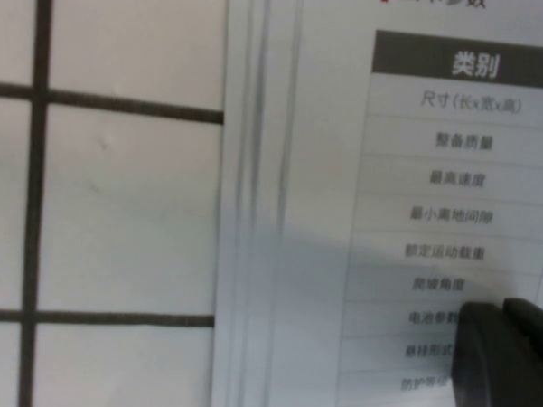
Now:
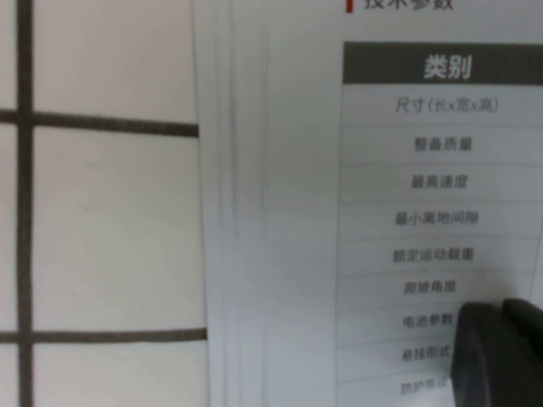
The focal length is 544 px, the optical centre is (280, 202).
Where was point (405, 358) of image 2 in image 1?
[408, 354]
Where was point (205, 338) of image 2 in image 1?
[211, 325]
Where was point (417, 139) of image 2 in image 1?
[440, 134]
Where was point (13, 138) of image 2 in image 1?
[26, 115]
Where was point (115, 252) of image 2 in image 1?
[124, 236]
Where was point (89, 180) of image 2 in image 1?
[103, 161]
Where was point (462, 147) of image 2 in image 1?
[482, 146]
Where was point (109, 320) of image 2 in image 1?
[115, 303]
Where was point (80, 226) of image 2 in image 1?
[91, 207]
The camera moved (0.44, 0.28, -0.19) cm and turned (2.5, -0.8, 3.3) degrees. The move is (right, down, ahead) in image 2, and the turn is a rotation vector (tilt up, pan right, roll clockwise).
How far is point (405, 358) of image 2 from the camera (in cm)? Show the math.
Same point in image 1: (408, 354)
Lens distortion: small
Without the rotation = (408, 354) rotated by (-2.5, 0.8, -3.3) degrees = (427, 372)
Disparity in x = 427 - 405 = 22 px
Pixels from centre = 427 - 280 = 147 px
Depth = (focal length * move right - pixels from centre * move ahead) / disparity = (544 * 0.44 - 147 * (-0.19)) / 22 = (239.36 - (-27.93)) / 22 = 267.29 / 22 = 12.1 cm
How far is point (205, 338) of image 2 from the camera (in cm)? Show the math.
Same point in image 1: (211, 325)
Lens distortion: small
Without the rotation = (211, 325) rotated by (-2.5, 0.8, -3.3) degrees = (226, 354)
Disparity in x = 226 - 205 = 21 px
Pixels from centre = 226 - 280 = -54 px
Depth = (focal length * move right - pixels from centre * move ahead) / disparity = (544 * 0.44 - (-54) * (-0.19)) / 21 = (239.36 - 10.26) / 21 = 229.1 / 21 = 10.9 cm
